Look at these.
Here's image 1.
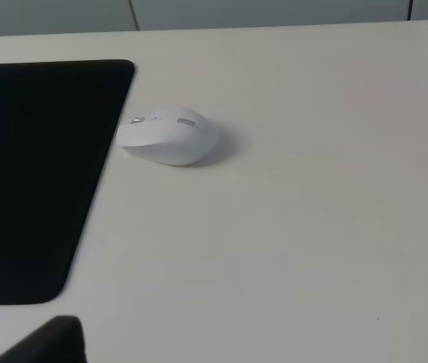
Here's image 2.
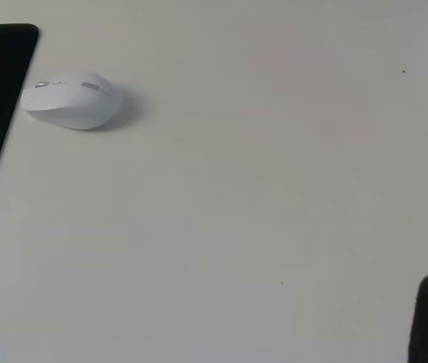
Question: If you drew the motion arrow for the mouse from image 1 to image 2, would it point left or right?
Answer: Left.

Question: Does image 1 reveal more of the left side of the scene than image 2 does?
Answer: Yes.

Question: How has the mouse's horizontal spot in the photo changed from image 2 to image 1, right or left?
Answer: Right.

